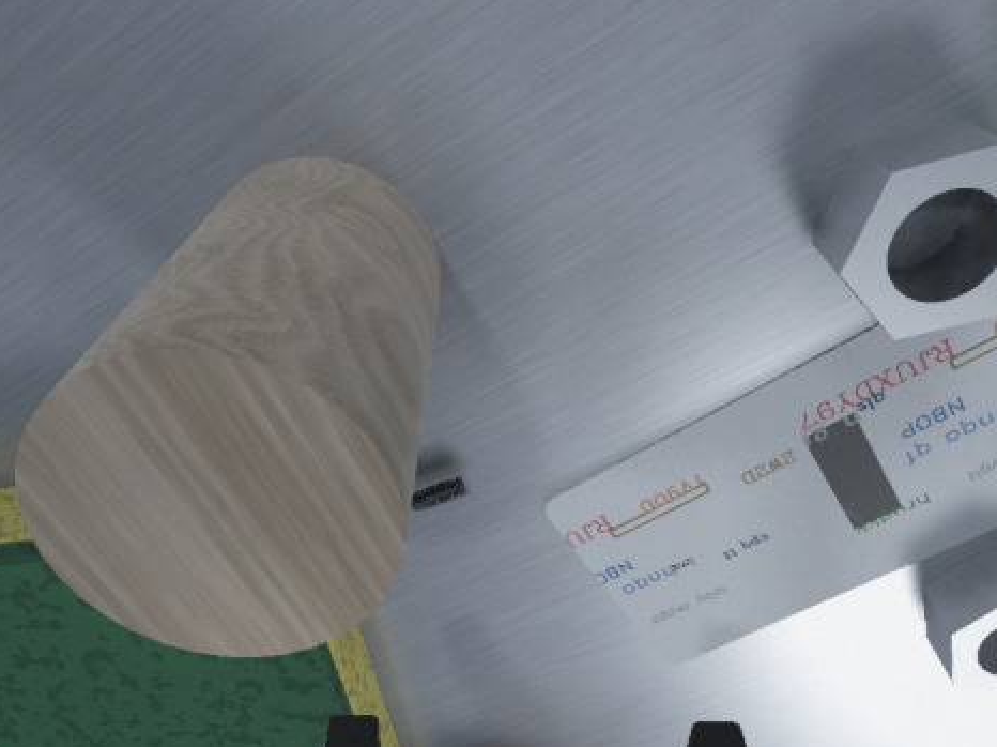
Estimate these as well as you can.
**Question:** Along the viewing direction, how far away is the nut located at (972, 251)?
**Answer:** Roughly 12.7 cm.

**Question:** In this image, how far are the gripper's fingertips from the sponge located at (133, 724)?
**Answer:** Roughly 8.4 cm.

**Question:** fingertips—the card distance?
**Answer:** Roughly 7.5 cm.

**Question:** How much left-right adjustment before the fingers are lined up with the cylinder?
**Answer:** Left: 2.9 cm.

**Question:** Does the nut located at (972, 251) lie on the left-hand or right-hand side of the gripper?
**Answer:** Right.

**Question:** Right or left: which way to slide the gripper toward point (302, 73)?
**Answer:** Left.

